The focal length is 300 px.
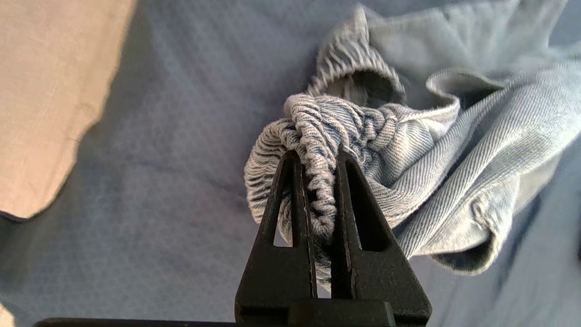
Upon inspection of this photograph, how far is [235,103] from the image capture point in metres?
0.216

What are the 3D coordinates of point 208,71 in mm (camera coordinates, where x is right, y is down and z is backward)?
(-57, -69, -207)

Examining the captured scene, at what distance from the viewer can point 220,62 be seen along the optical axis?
0.687ft

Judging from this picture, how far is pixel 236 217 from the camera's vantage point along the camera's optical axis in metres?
0.227

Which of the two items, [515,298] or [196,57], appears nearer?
[196,57]

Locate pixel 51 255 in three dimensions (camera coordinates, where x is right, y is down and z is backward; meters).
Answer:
(-0.168, 0.061, -0.207)

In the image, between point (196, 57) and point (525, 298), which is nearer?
point (196, 57)

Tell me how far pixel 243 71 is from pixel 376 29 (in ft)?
0.354

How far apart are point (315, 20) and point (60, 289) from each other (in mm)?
278

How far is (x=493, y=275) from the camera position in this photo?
0.426 m

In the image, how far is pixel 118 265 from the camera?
20.7cm

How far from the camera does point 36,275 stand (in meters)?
0.208

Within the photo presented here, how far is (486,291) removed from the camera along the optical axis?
0.426 meters

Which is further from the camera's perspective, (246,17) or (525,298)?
(525,298)

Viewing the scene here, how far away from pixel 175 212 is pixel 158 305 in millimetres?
73

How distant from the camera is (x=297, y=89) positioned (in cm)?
23.7

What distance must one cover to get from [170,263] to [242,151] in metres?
0.098

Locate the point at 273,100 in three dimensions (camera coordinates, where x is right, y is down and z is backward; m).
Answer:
(-0.012, -0.054, -0.228)

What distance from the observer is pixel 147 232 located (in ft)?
0.681

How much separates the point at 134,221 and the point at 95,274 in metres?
0.047

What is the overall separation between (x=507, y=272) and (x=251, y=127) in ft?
1.537
